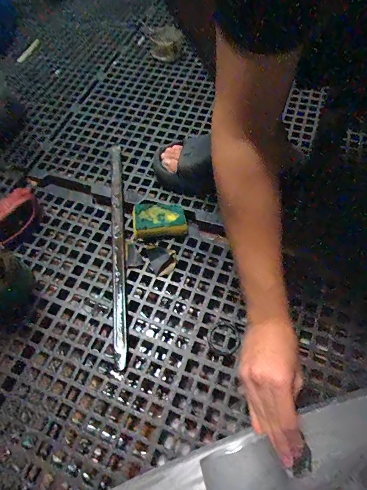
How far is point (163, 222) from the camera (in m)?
0.548
